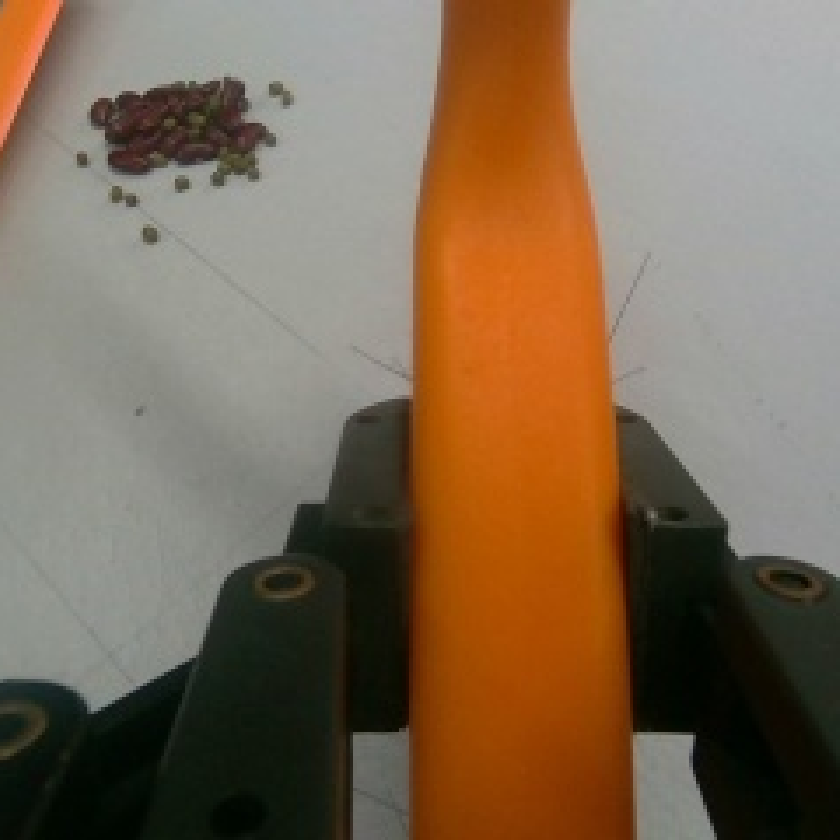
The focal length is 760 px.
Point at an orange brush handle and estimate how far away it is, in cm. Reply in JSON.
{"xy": [523, 775], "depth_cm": 7.2}
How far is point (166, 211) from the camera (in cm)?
25.0
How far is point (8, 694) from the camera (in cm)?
6.0
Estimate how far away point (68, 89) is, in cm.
28.3
